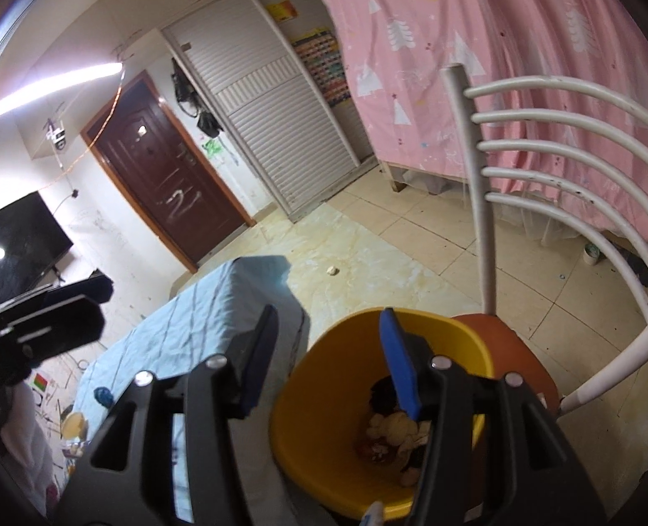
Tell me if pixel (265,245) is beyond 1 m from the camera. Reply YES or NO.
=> YES
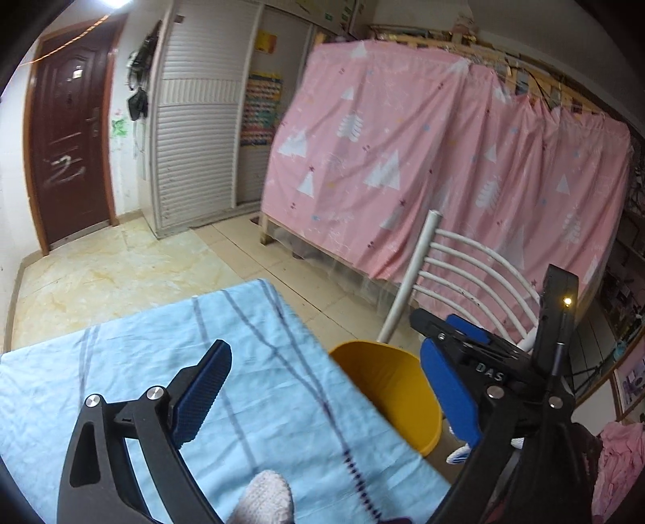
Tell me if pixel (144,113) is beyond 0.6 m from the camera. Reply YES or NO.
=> YES
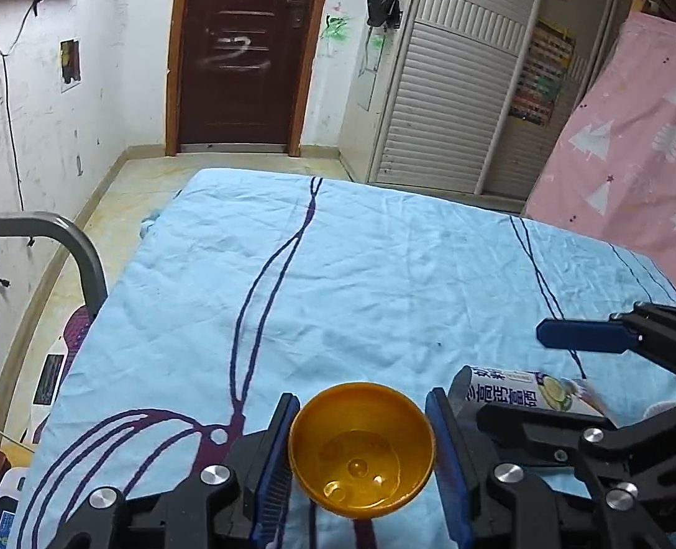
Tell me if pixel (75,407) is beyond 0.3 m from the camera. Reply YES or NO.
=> NO
